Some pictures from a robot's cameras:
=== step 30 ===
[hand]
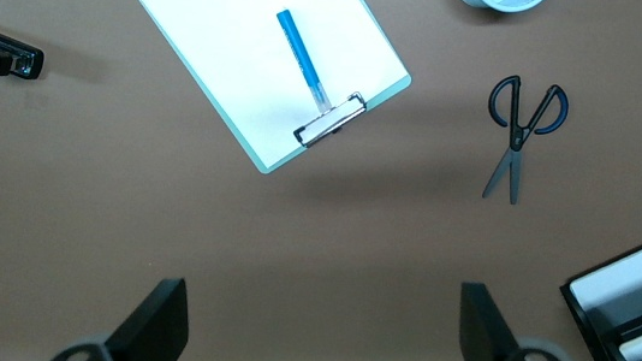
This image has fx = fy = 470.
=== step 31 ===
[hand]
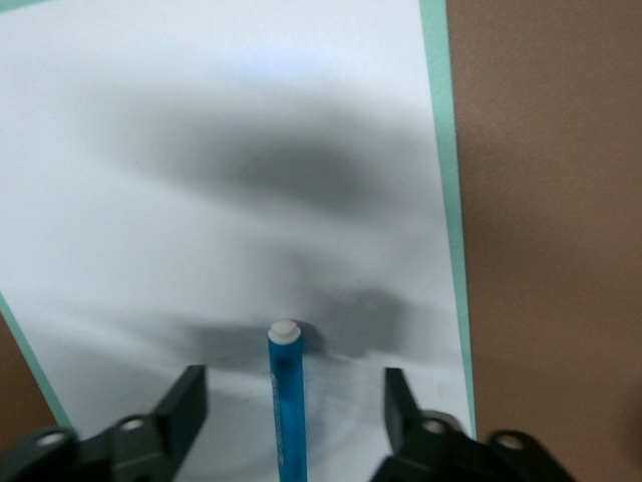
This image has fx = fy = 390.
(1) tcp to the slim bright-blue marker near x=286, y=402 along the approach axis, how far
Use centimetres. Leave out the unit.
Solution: 2.1
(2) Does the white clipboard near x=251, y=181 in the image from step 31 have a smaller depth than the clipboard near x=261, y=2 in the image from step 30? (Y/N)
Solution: Y
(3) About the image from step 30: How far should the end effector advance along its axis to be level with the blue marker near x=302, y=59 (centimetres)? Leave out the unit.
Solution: 39.4
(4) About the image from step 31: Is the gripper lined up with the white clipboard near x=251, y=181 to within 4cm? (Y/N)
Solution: N
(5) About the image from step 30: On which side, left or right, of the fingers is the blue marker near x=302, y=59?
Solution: left
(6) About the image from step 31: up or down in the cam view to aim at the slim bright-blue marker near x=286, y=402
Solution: down
